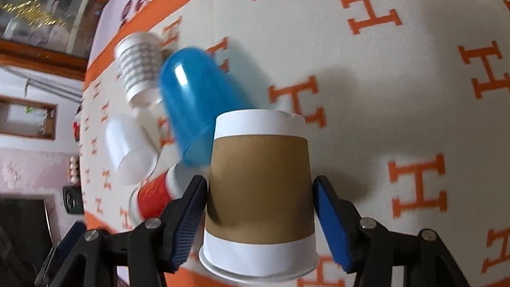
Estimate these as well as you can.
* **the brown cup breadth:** 54 mm
